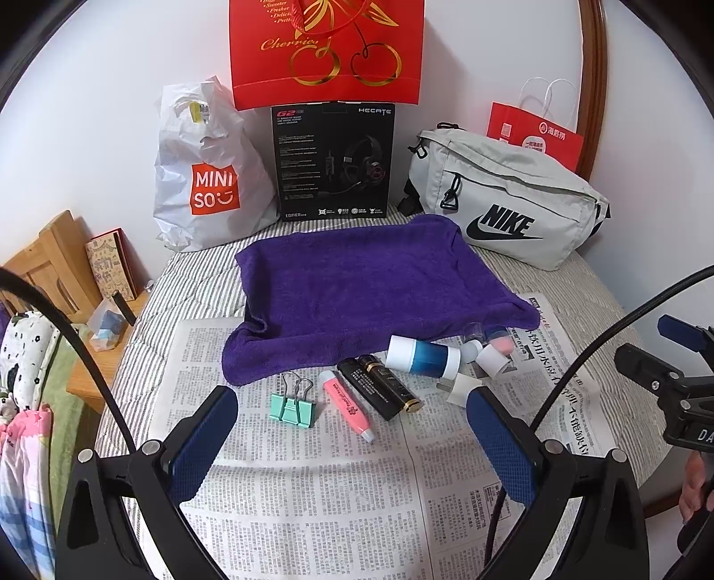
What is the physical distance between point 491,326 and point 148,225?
790mm

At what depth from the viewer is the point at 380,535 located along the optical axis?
0.549 feet

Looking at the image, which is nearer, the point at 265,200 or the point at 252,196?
the point at 252,196

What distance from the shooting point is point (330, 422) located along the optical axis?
0.247m

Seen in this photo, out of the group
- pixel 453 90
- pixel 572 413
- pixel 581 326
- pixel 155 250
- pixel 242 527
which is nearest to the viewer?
pixel 242 527

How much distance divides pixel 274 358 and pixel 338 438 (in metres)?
0.104

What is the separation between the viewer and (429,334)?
29.8 centimetres

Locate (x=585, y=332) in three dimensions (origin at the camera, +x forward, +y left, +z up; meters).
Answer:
(0.320, -0.374, -0.037)

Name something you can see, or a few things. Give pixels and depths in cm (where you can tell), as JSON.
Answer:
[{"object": "black headset box", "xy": [332, 163], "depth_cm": 43.8}, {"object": "white Miniso bag", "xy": [209, 179], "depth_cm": 35.3}, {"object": "green binder clip", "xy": [292, 408], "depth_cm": 24.4}, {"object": "grey Nike bag", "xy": [504, 201], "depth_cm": 38.8}, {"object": "black-and-gold tube", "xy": [392, 379], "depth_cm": 26.8}, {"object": "red cherry bag", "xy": [325, 49]}]

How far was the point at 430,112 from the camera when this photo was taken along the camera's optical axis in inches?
17.65

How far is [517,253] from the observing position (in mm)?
428

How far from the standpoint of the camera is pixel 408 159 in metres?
0.521

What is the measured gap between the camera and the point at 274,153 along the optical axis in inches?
17.23

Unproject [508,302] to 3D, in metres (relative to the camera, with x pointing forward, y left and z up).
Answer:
(0.309, -0.199, 0.009)

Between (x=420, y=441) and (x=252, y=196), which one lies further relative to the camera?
(x=252, y=196)

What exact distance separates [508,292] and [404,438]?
23.2cm

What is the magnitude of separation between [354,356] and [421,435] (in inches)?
4.33

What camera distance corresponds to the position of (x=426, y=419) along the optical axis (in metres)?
0.248
